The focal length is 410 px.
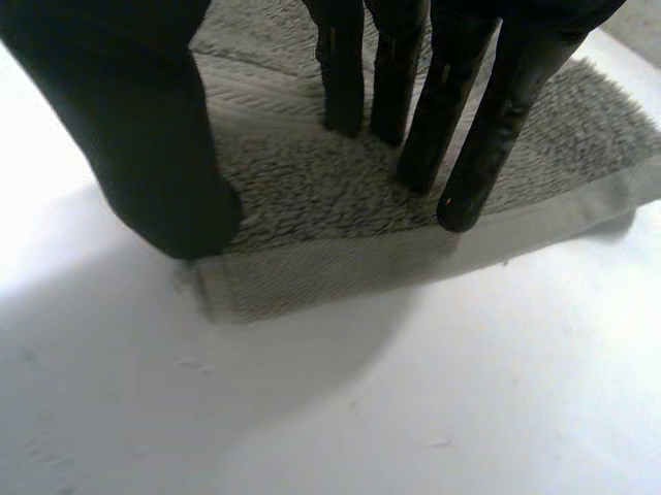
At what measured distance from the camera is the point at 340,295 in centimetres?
11.8

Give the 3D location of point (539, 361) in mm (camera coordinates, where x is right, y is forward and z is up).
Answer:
(67, 127, -37)

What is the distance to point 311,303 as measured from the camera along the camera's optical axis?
0.11 metres

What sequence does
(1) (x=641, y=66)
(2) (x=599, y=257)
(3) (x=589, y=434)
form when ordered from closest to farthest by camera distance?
(3) (x=589, y=434) → (2) (x=599, y=257) → (1) (x=641, y=66)

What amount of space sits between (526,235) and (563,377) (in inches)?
2.35

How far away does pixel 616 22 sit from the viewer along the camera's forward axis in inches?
22.97

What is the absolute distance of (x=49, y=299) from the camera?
0.09m

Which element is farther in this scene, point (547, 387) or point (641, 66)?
point (641, 66)

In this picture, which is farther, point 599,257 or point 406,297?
point 599,257

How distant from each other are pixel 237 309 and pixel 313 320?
20 millimetres

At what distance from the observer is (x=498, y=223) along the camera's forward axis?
0.535 feet

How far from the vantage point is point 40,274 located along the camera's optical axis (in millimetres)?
97

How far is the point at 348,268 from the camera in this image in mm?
126

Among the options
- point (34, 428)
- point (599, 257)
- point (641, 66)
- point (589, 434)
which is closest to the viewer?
point (34, 428)

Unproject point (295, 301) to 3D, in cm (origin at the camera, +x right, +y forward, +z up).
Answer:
(-0.9, 11.3, -1.6)

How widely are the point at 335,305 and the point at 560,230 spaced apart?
11.7 cm

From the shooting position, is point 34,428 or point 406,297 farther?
point 406,297

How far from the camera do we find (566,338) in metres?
0.14

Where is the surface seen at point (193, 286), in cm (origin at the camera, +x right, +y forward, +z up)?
(-3.5, 10.6, -1.1)

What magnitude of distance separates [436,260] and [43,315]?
11.2 cm

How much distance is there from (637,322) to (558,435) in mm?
76

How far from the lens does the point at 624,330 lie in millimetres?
151
